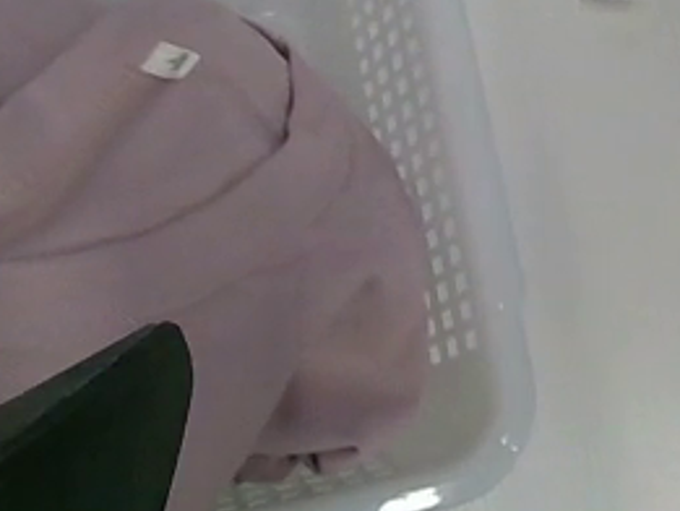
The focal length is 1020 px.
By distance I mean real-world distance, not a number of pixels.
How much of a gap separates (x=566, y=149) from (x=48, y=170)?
26.6cm

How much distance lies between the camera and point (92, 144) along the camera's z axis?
31.3 cm

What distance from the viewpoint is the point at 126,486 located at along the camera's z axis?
0.129m

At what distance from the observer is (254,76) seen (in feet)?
1.148

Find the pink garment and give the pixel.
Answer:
(87, 222)

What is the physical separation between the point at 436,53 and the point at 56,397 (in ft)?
0.924

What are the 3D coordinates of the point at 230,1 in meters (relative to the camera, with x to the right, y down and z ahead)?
(-0.048, -0.114, 0.461)

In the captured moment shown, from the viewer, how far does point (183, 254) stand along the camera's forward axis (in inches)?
12.19

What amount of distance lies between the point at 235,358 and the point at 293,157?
0.246 feet

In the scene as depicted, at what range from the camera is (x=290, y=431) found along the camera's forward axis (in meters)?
0.331

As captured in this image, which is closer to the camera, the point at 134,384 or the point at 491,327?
the point at 134,384

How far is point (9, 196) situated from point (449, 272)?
0.493 ft

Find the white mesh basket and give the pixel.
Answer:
(420, 79)

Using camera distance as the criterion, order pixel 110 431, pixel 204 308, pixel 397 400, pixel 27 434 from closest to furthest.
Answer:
pixel 27 434
pixel 110 431
pixel 204 308
pixel 397 400

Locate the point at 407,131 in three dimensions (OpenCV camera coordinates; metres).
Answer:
(0.027, -0.048, 0.392)

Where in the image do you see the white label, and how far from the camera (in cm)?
(157, 58), 33.4 cm

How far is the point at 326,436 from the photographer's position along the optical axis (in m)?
0.333

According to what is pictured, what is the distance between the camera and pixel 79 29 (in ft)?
1.108

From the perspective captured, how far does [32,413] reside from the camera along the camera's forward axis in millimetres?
108

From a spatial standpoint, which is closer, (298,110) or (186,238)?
(186,238)
